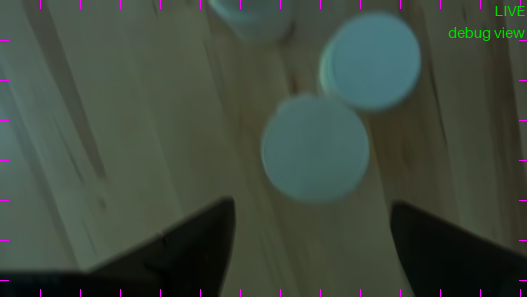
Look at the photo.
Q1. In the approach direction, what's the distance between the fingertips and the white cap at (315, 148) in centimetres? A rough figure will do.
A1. 2 cm

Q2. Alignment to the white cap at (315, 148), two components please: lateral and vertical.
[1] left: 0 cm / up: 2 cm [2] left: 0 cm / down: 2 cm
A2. 1

